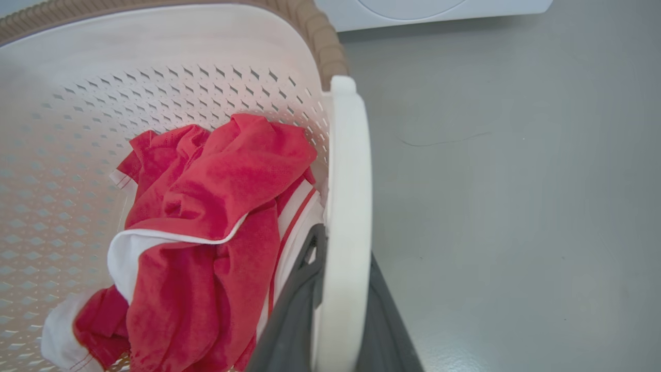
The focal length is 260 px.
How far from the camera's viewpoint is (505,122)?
0.677ft

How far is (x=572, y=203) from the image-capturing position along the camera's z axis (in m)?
0.185

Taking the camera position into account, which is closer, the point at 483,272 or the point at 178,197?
the point at 178,197

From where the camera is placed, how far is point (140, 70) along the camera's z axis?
0.525ft

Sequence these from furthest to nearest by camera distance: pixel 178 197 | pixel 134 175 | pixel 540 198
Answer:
pixel 134 175, pixel 540 198, pixel 178 197

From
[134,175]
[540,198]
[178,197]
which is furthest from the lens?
[134,175]

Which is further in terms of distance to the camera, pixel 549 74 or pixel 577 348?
pixel 549 74

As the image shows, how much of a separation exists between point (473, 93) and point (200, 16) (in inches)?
8.21

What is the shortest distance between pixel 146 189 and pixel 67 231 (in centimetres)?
7.4

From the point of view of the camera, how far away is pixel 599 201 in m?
0.181

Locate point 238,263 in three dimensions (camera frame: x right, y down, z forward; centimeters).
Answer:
(-5.5, 4.6, 15.1)

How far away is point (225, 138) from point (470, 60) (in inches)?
8.45

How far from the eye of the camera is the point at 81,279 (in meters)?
0.210

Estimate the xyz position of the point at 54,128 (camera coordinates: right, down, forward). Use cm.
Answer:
(-21.5, -4.5, 18.8)

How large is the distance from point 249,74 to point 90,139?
0.560 ft

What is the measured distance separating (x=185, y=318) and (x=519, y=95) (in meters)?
0.295

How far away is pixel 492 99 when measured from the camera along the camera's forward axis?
0.694 feet

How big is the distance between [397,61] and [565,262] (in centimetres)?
21.1

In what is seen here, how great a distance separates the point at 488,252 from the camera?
0.194 m

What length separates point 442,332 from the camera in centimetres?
19.2

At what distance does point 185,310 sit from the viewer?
0.501 ft

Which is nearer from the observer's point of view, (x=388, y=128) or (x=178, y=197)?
(x=178, y=197)

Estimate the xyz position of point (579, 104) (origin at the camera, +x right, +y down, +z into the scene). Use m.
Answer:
(0.198, -0.066, 0.195)
